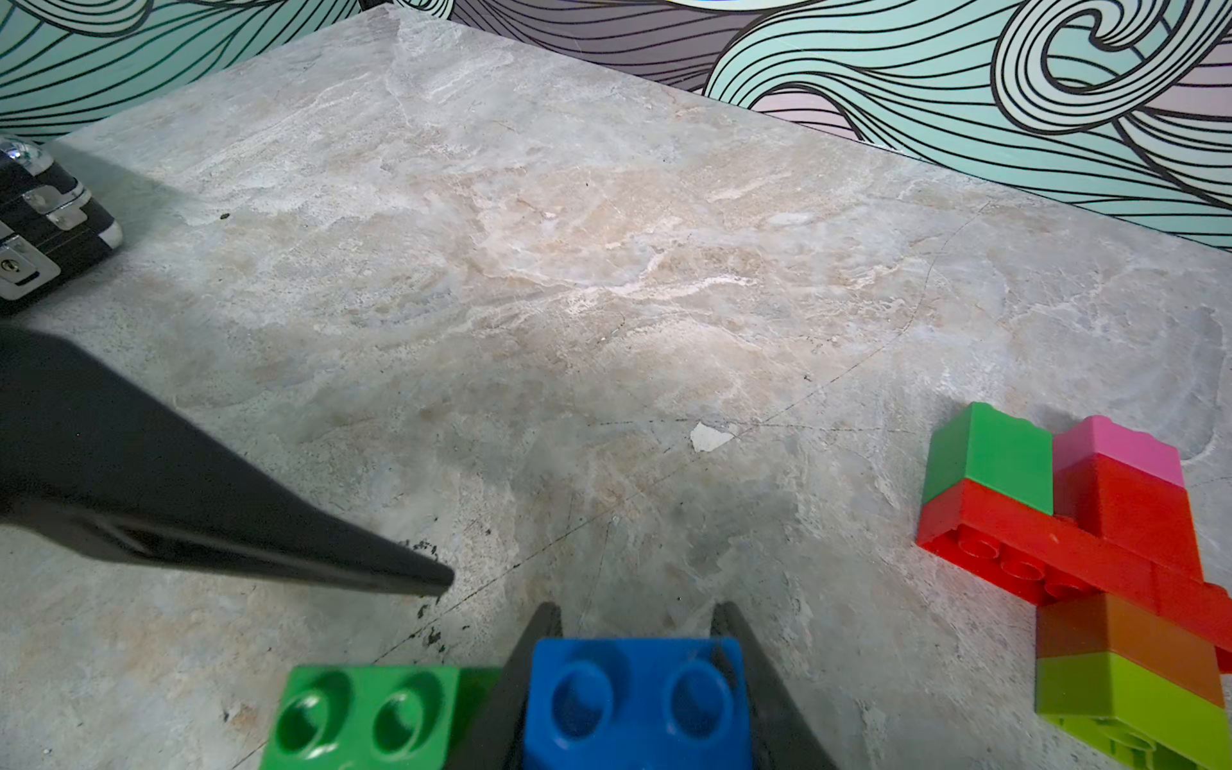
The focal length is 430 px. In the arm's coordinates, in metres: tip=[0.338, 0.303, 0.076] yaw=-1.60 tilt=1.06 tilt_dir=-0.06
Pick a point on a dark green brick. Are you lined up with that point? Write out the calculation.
Dark green brick: pixel (374, 717)
Going straight down, the gripper lands at: (619, 654)
Gap right in the picture ≈ -0.046 m
Gap up in the picture ≈ -0.014 m
Picture right, in the arm's axes = (cos(yaw), sin(yaw)) = (cos(-1.60), sin(-1.60)) = (-0.029, -1.000)
Picture up, in the arm's axes = (-sin(yaw), cos(yaw)) = (1.000, -0.029)
Move = gap right × picture right + gap up × picture up = -0.046 × (-0.029, -1.000) + (-0.014) × (1.000, -0.029) = (-0.013, 0.046) m
Target = tip + move = (0.338, 0.303) + (-0.013, 0.046) = (0.325, 0.349) m
Length of the move = √((-0.013)² + 0.046²) = 0.048 m
Lined up (within 0.02 m)? 0.048 ≥ 0.02, so no
